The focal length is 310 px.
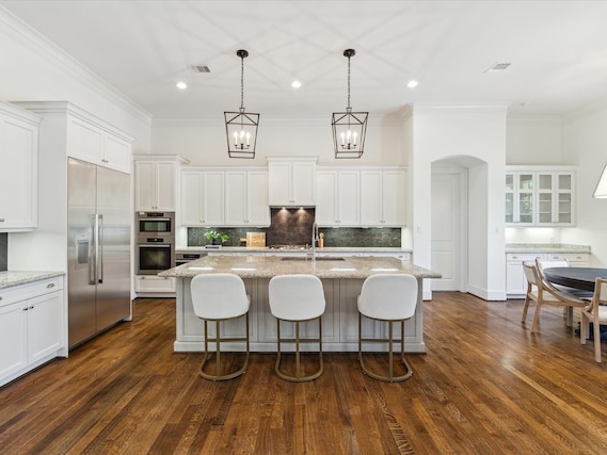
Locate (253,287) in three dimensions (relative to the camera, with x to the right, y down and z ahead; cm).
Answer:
(-56, 67, 345)

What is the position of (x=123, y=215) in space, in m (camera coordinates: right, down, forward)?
(-2.54, -0.16, 4.27)

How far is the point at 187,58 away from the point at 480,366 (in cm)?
498

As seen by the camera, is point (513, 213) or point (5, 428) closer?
point (5, 428)

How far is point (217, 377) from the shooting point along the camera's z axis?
2.87 meters

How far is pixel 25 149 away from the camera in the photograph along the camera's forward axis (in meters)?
3.11

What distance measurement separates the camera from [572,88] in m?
5.16

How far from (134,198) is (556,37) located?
21.5 ft

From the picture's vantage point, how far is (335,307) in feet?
11.5

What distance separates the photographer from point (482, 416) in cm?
242

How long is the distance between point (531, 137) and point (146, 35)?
23.5ft

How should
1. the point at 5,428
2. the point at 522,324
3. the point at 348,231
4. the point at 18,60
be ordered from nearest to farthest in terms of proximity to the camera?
1. the point at 5,428
2. the point at 18,60
3. the point at 522,324
4. the point at 348,231

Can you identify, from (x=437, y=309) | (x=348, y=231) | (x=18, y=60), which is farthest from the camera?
(x=348, y=231)

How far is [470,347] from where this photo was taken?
147 inches

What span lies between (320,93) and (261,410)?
15.1 ft

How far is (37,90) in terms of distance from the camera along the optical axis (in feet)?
11.7

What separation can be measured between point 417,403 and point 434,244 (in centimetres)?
459

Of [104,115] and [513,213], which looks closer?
[104,115]

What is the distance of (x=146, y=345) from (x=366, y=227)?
4.34 m

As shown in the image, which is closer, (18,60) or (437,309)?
(18,60)

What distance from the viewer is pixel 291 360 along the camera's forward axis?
10.9 ft

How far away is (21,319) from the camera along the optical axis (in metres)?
2.77

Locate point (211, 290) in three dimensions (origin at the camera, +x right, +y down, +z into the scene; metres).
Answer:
(-0.85, 0.58, 2.83)
